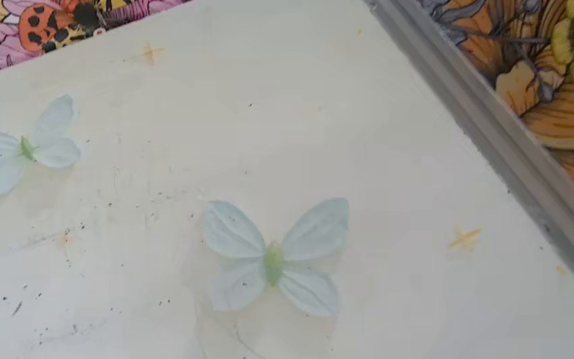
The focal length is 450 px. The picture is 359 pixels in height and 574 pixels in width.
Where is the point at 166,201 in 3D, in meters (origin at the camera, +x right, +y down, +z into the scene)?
(-0.093, 0.016, 0.333)

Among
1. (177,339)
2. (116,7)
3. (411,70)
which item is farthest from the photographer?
(116,7)

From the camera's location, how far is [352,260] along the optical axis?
31.3 centimetres

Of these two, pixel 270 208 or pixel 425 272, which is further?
pixel 270 208

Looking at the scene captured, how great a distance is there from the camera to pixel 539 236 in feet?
1.07

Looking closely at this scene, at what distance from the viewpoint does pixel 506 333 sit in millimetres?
292

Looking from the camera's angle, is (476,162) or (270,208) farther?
(476,162)

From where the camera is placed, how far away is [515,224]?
332 mm

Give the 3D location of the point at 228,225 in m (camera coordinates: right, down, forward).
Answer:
(-0.045, 0.032, 0.324)

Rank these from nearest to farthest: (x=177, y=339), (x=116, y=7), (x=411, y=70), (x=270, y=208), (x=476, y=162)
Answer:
(x=177, y=339)
(x=270, y=208)
(x=476, y=162)
(x=411, y=70)
(x=116, y=7)

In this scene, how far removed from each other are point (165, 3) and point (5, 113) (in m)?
0.20

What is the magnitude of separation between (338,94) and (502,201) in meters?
0.14

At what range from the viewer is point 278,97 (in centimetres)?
39.0

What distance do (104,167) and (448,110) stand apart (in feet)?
0.88

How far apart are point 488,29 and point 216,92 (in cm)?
23.4

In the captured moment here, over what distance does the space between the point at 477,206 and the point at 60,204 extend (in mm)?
300

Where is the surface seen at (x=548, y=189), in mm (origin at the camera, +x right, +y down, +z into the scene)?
(167, 9, 354)

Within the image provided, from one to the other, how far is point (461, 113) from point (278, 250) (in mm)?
172

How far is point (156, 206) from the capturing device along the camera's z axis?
1.086 feet

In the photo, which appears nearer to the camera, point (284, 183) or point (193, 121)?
point (284, 183)

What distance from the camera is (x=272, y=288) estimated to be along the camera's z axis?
0.983ft

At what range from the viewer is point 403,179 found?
34.8cm

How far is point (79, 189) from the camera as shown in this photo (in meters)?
0.34
